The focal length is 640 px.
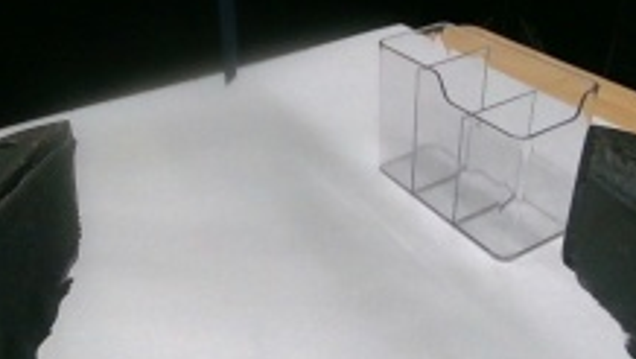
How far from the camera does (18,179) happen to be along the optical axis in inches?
2.86

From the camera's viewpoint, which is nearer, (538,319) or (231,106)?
(538,319)

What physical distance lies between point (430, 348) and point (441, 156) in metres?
0.12

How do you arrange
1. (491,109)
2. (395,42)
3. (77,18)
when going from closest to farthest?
(491,109), (395,42), (77,18)

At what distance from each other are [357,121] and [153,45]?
2.739 ft

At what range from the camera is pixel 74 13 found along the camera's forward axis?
3.846ft

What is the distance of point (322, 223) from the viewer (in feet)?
1.41

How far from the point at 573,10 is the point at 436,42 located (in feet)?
4.31

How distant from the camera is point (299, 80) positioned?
2.004 feet

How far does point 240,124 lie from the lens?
543mm

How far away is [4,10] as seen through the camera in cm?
114.4

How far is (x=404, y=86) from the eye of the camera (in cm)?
41.7

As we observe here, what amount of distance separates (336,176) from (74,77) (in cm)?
94.6

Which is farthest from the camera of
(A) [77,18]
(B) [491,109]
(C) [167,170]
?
(A) [77,18]

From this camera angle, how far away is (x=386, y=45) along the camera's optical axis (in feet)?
1.39

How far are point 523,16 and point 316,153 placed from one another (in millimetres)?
1328

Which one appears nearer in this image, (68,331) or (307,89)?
(68,331)

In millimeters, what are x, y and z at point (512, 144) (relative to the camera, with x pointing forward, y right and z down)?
(351, 103, -20)

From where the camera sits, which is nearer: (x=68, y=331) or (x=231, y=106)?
(x=68, y=331)

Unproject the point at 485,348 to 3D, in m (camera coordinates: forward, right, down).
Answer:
(0.341, 0.085, 0.086)

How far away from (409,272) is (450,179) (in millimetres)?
65

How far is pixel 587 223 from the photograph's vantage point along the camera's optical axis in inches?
3.66

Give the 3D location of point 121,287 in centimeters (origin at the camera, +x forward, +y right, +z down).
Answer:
(38.3, -12.0, 6.6)
